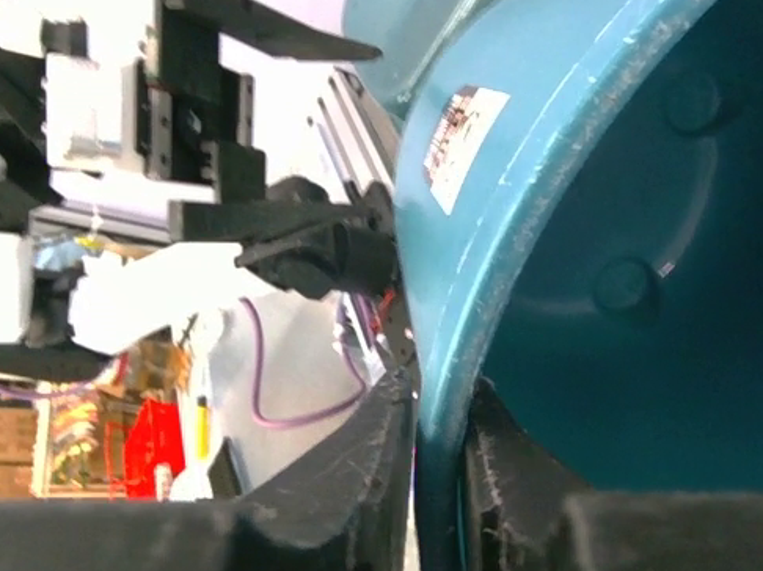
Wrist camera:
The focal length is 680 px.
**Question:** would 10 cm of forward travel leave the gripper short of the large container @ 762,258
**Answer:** No

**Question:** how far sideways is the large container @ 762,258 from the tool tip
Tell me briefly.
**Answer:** 10.2 cm right, more or less.

